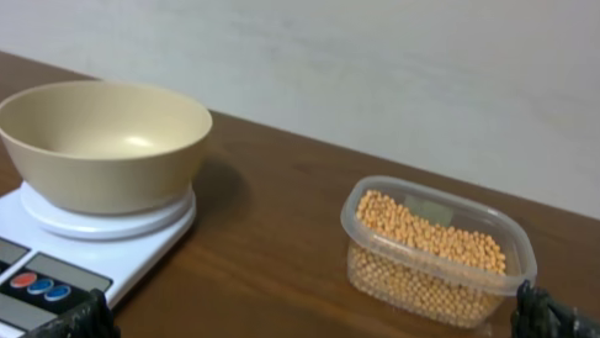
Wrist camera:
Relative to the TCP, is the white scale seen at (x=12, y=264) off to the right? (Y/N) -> N
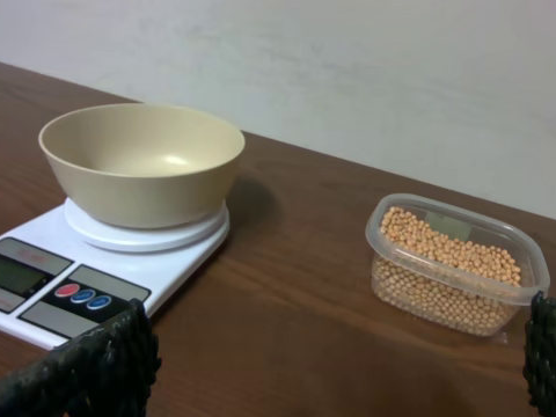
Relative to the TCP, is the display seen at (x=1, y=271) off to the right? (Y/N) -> N
